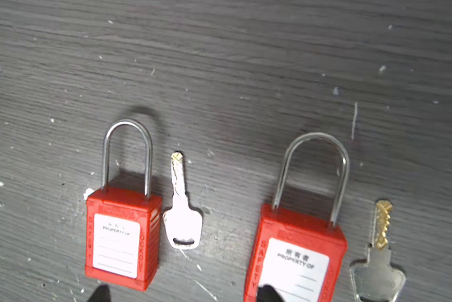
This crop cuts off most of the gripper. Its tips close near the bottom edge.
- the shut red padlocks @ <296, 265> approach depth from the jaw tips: 3.6 centimeters.
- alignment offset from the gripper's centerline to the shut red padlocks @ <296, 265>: Right 5.2 centimeters, then down 2.9 centimeters.
